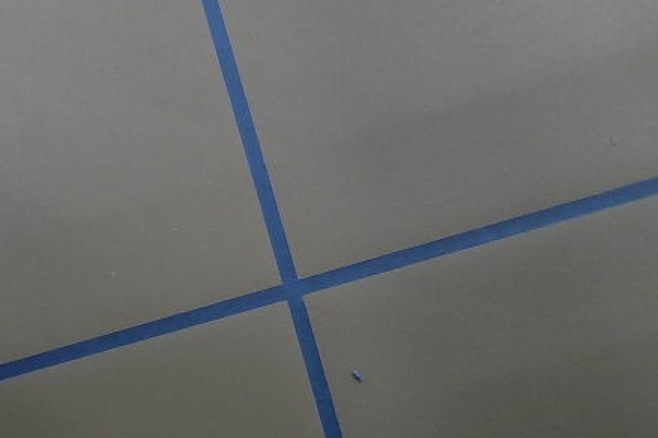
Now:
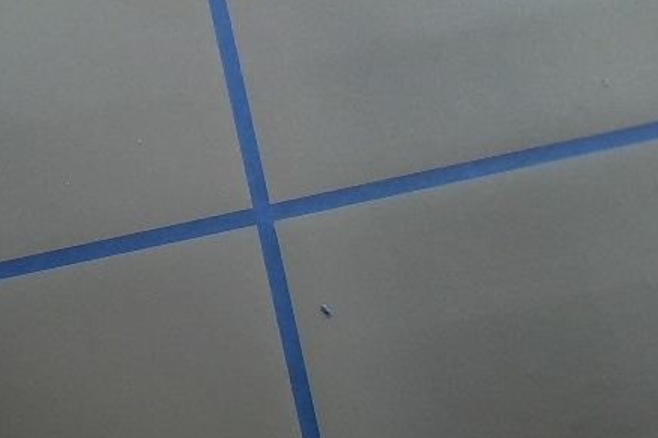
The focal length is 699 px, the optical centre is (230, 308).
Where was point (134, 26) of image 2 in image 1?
[163, 125]
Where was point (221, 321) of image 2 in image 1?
[260, 391]
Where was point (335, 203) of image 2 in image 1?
[359, 274]
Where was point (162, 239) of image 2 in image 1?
[201, 318]
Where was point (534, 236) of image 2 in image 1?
[552, 293]
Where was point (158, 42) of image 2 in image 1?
[186, 138]
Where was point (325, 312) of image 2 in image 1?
[356, 378]
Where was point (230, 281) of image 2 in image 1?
[266, 353]
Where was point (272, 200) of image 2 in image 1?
[300, 276]
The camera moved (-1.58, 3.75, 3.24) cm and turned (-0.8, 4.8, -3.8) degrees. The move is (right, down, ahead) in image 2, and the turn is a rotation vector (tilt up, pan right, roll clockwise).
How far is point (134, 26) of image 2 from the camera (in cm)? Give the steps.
Match in image 1: (163, 125)
Lens distortion: small
Corrected for the turn = (163, 125) rotated by (0.8, -4.8, 3.8) degrees = (116, 106)
Shift in y = 106 - 26 = 80 px
Pixels from centre = 106 - 308 = -202 px
Depth = (focal length × move down - pixels from centre × move ahead) / shift = (699 × 3.75 - (-202) × 3.24) / 80 = (2621.25 - (-654.48)) / 80 = 3275.73 / 80 = 40.9 cm
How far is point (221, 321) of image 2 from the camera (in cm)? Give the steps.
Match in image 1: (260, 391)
Lens distortion: small
Corrected for the turn = (260, 391) rotated by (0.8, -4.8, 3.8) degrees = (196, 381)
Shift in y = 381 - 321 = 60 px
Pixels from centre = 381 - 308 = 73 px
Depth = (focal length × move down - pixels from centre × move ahead) / shift = (699 × 3.75 - 73 × 3.24) / 60 = (2621.25 - 236.52) / 60 = 2384.73 / 60 = 39.7 cm
